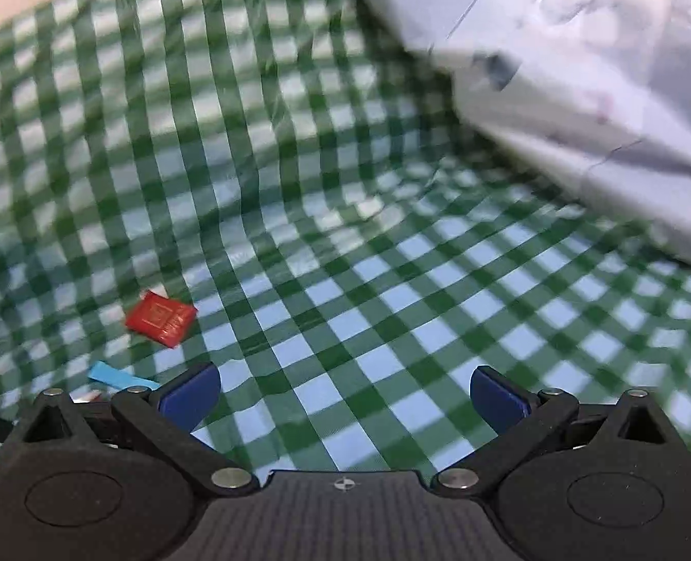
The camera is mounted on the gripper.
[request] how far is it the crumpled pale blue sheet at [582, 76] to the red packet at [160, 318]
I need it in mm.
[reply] 629 mm
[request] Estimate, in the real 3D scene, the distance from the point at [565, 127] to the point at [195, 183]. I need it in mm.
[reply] 491 mm
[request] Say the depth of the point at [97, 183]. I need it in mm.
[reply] 378 mm
